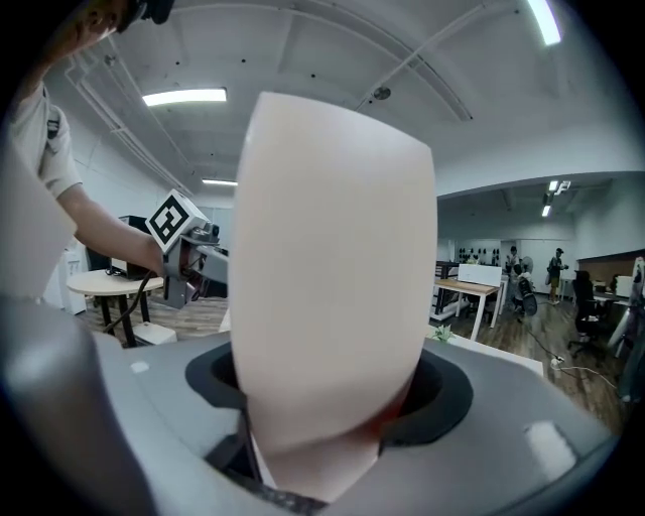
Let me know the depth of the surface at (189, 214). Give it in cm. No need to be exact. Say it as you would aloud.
Fifteen centimetres.
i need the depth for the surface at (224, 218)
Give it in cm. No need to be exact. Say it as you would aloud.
Four hundred ninety-seven centimetres.
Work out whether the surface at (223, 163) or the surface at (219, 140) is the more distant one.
The surface at (223, 163).
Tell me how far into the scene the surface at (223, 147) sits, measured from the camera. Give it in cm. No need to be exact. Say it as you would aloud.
Three hundred twenty-two centimetres.
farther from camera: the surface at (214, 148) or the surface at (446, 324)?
The surface at (214, 148).
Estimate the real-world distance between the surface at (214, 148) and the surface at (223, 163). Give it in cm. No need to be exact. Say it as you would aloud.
Seventy-seven centimetres.
